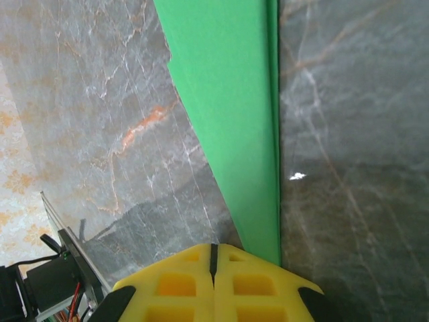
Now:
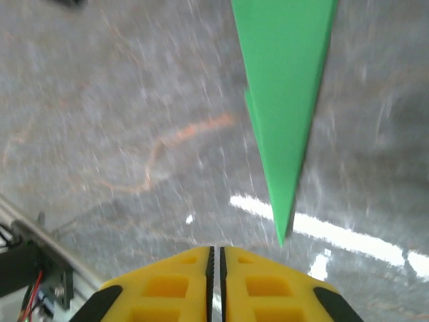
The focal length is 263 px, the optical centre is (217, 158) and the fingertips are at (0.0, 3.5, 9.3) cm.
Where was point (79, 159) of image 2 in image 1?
[73, 174]
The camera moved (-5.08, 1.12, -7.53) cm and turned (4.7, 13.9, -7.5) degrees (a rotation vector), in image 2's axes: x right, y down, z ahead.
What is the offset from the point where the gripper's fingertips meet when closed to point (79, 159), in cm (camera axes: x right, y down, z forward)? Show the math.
In image 1: (73, 174)
Lens distortion: small
Without the rotation = (73, 174) rotated by (-4.7, -13.9, 7.5) degrees = (-29, 174)
Disparity in x = -29 - 79 = -108 px
Pixels from centre = -29 - 217 = -246 px
Depth = (focal length * move right - pixels from centre * move ahead) / disparity = (263 * (-5.08) - (-246) * (-7.53)) / (-108) = (-1336.04 - 1852.38) / (-108) = -3188.42 / (-108) = 29.5 cm
Right of the camera = (x - centre x) * depth / focal length = (79 - 217) * 29.5 / 263 = -15.5 cm
Down from the camera = (y - centre y) * depth / focal length = (159 - 158) * 29.5 / 263 = 0.1 cm
Offset = (right, down, depth) - fingertips = (-15.5, 0.1, 29.5) - (0.0, 3.5, 9.3) = (-15.5, -3.4, 20.2) cm
Between the fingers? no
